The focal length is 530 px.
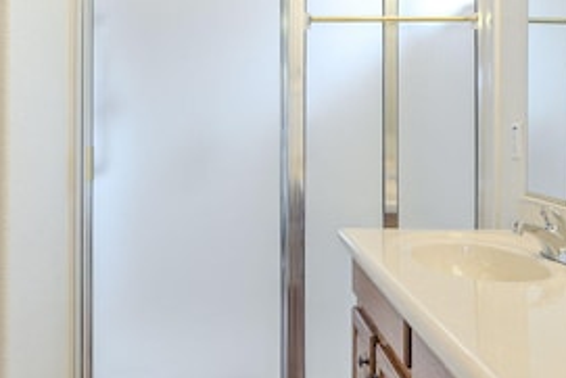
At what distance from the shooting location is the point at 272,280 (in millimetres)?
2292

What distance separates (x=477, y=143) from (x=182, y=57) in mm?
1254

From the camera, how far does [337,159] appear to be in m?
2.26

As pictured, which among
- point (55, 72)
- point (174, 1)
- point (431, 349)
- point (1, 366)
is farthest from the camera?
point (174, 1)

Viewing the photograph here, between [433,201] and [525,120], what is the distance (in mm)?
583

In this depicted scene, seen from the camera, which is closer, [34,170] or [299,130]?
[34,170]

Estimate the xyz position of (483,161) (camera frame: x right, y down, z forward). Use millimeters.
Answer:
(778, -123, 2159)

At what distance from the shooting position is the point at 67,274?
80.4 inches

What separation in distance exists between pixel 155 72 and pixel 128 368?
1.22m

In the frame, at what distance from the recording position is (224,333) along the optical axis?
2.29 metres

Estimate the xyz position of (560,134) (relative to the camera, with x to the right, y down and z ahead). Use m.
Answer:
(0.81, -0.17, 1.63)

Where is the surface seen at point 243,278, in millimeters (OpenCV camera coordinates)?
(-177, 361, 2290)

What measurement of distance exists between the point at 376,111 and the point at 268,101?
1.50 feet

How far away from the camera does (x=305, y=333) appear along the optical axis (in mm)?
2300

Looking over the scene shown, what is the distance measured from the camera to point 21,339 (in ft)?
5.31

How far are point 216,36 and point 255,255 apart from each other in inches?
37.0

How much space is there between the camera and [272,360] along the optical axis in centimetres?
230

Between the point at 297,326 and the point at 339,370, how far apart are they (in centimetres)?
25

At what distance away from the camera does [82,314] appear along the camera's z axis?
214cm

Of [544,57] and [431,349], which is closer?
[431,349]

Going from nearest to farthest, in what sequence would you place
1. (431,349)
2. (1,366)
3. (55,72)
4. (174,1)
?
(431,349) < (1,366) < (55,72) < (174,1)

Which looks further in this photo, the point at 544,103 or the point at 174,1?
the point at 174,1

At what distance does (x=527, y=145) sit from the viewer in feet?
6.04
